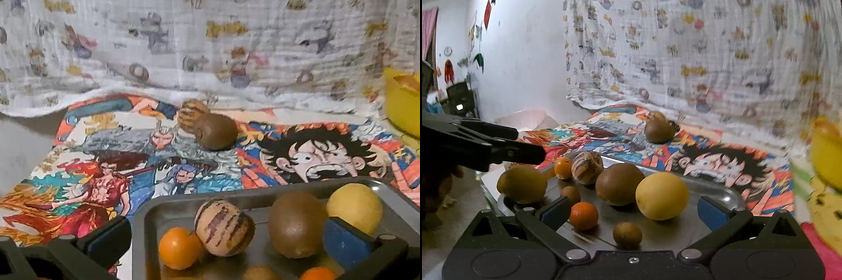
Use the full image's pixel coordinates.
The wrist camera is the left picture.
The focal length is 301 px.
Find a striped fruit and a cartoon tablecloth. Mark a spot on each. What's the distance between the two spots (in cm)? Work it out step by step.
Striped fruit: at (225, 229), depth ≈ 23.1 cm
Cartoon tablecloth: at (326, 157), depth ≈ 41.3 cm
Difference in the image plane ≈ 15.2 cm
Depth difference = 41.3 − 23.1 = 18.2 cm
Total distance = √(difference in the image plane² + depth difference²) = √(15.2² + 18.2²) = 23.7 cm
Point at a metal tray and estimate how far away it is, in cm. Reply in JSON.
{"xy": [403, 202], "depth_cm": 30.6}
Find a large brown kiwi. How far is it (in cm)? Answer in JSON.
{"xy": [296, 225], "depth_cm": 23.4}
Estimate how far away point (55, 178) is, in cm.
30.3
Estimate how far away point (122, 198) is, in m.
0.301
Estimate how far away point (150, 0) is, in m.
0.456
